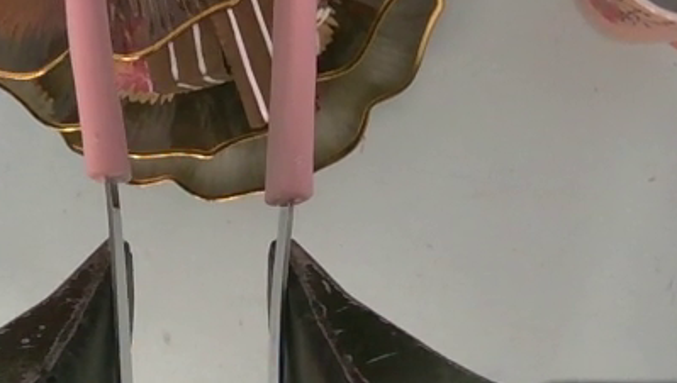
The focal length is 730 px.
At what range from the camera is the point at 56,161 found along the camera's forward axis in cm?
44.1

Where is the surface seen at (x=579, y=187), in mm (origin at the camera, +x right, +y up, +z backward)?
(127, 3, -427)

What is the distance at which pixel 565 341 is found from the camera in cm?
42.7

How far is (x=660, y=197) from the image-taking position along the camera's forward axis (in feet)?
1.397

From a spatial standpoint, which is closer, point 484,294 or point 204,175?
point 204,175

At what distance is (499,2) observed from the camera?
430mm

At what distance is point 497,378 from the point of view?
42.8 centimetres

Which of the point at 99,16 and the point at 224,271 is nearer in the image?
the point at 99,16

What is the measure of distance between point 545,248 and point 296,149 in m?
0.336

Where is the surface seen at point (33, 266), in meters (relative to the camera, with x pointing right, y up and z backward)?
(-0.194, -0.049, -0.441)

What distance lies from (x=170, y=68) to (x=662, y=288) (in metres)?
0.290

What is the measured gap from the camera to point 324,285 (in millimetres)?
116

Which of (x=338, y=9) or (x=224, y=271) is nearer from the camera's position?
(x=338, y=9)

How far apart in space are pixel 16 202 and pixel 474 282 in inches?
11.11

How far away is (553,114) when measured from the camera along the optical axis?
428 millimetres

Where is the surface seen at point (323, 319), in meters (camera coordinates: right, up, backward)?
(-0.003, -0.017, -0.101)

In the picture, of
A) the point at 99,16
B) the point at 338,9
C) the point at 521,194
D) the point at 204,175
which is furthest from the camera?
the point at 521,194

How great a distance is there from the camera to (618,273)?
0.426 metres

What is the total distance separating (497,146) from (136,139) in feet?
0.707

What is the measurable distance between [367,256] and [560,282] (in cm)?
10.4

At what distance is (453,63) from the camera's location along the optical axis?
43.1cm

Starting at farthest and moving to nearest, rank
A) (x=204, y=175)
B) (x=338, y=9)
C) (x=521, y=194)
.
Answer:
(x=521, y=194) > (x=204, y=175) > (x=338, y=9)

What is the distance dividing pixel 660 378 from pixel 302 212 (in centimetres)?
20.7
